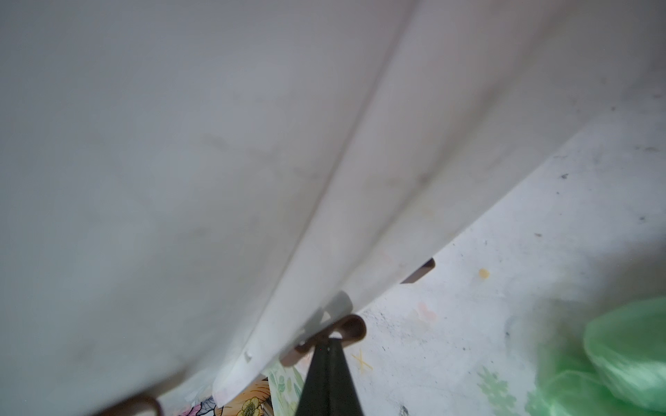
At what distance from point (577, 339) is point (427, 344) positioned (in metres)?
0.098

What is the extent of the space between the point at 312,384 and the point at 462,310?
5.82 inches

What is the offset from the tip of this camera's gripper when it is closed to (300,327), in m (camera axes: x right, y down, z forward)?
(-0.014, 0.001, 0.021)

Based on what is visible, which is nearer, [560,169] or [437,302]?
[560,169]

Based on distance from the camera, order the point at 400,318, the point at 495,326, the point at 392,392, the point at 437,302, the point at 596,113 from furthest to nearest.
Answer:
the point at 392,392 → the point at 400,318 → the point at 437,302 → the point at 495,326 → the point at 596,113

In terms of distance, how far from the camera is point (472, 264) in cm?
16.2

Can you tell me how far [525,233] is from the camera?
0.448ft

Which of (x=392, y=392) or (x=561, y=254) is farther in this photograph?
(x=392, y=392)

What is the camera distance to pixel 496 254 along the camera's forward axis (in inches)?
5.90

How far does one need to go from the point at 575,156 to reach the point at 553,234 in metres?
0.039

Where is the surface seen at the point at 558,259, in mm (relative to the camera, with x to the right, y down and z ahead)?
(127, 22, 128)

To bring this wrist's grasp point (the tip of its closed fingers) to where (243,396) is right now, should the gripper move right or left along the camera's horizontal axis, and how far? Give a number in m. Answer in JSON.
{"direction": "left", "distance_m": 0.200}

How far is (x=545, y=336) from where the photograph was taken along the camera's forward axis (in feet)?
0.452

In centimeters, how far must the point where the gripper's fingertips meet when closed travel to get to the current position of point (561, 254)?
13.5

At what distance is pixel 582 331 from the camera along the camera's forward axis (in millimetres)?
125

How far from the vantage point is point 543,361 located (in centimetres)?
14.1

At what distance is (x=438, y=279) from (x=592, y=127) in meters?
0.118

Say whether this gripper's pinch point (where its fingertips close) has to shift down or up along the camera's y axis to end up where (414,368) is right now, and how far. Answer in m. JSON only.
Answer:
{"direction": "down", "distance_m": 0.080}

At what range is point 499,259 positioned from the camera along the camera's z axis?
0.489 ft

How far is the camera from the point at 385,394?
252mm

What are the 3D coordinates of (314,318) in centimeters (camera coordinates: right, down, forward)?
(-0.6, 4.7, 11.7)

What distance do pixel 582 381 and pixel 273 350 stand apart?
0.168m

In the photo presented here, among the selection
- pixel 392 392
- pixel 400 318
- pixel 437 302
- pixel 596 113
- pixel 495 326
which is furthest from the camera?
pixel 392 392

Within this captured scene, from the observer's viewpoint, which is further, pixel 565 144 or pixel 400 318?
pixel 400 318

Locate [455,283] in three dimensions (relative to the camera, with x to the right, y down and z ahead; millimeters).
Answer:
(96, 46, 173)

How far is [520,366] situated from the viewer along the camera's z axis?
0.151m

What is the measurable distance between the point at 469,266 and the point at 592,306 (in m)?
0.058
